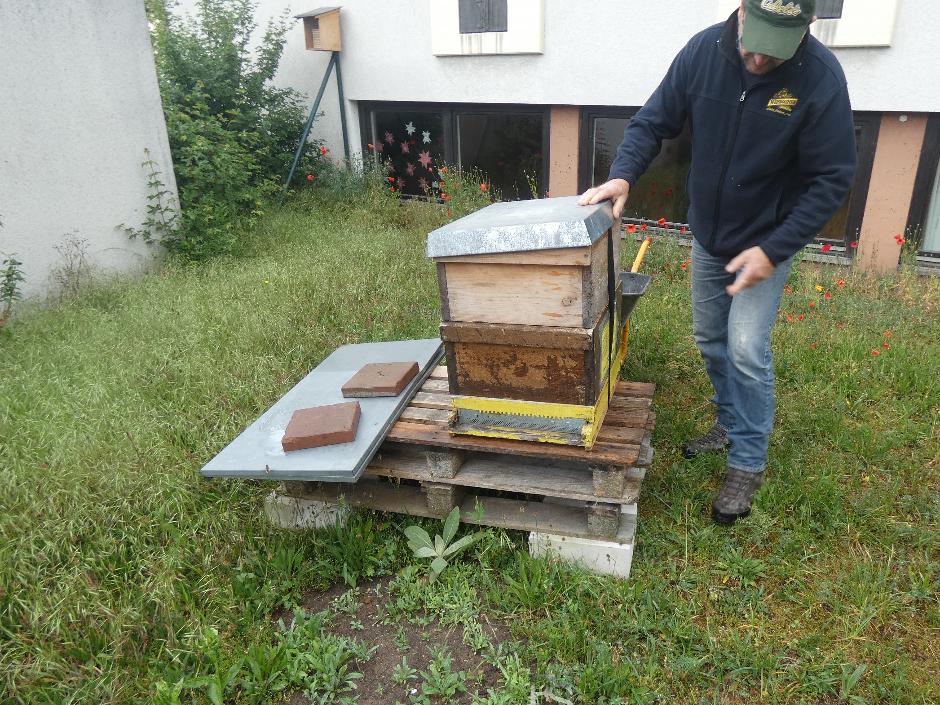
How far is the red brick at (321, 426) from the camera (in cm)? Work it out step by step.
Endpoints: (284, 432), (359, 419)
Actual span ≈ 31.8 cm
Apparent span = √((359 − 284)² + (432 − 419)²) = 76 px
Focal length ≈ 630 px
Distance = focal length × actual span ÷ apparent span = 630 × 31.8 ÷ 76 = 263.6 cm
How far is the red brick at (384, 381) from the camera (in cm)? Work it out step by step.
Endpoints: (342, 394), (417, 363)
Actual span ≈ 39.4 cm
Apparent span = √((417 − 342)² + (394 − 363)²) = 81 px
Distance = focal length × actual span ÷ apparent span = 630 × 39.4 ÷ 81 = 306.4 cm
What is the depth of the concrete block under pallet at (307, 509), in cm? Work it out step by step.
Endpoints: (265, 500), (342, 526)
Actual span ≈ 36.3 cm
Apparent span = √((342 − 265)² + (526 − 500)²) = 81 px
Distance = focal length × actual span ÷ apparent span = 630 × 36.3 ÷ 81 = 282.3 cm
